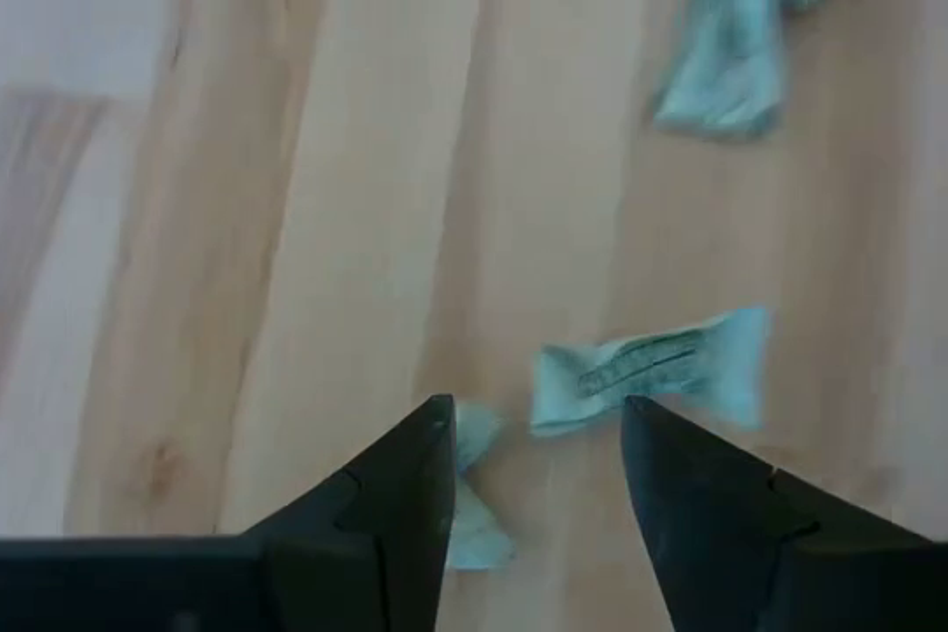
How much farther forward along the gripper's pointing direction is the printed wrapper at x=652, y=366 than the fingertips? That'd be 3.1 cm.
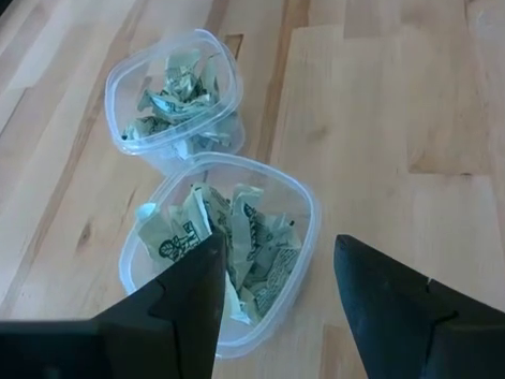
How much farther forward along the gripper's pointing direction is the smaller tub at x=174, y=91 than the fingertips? That'd be 12.8 cm.
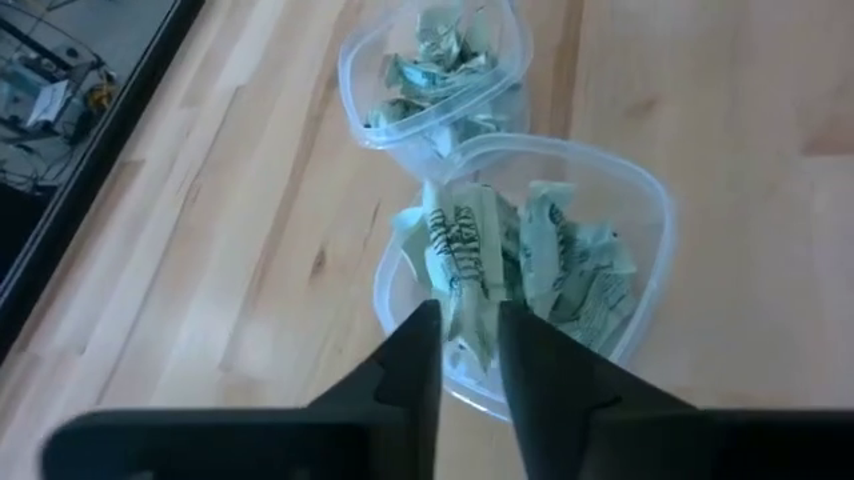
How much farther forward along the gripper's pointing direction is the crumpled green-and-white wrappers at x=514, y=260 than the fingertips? That'd be 3.5 cm.
